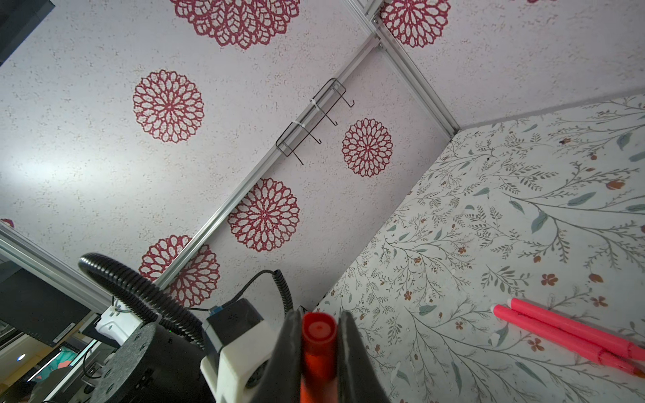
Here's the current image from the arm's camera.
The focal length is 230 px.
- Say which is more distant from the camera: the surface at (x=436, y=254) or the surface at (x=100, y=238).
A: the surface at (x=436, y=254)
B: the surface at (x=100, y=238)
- B
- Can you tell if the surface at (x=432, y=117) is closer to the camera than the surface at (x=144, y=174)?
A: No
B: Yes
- A
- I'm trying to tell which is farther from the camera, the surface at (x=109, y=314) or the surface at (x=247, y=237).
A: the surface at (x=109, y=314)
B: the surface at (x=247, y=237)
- B
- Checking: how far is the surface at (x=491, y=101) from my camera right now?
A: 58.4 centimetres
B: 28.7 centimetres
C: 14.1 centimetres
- A
